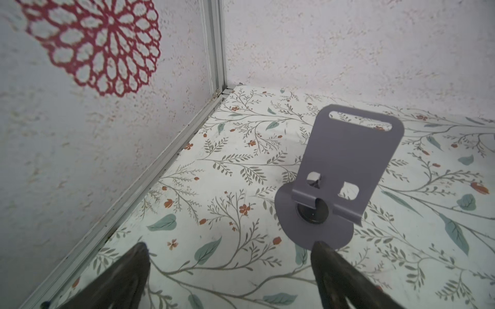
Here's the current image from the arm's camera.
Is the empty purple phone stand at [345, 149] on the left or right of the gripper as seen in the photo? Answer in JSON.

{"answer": "right"}

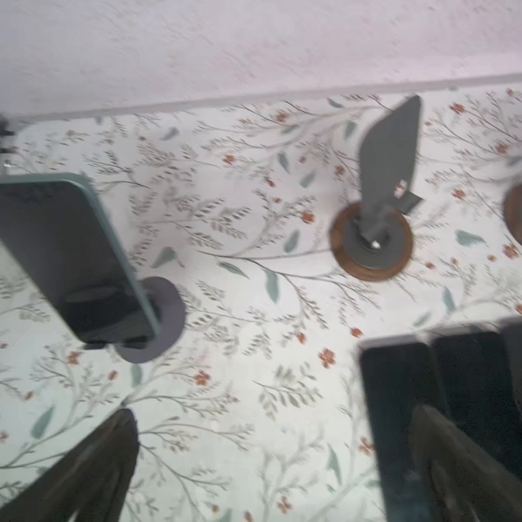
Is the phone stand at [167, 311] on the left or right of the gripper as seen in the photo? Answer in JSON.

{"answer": "left"}

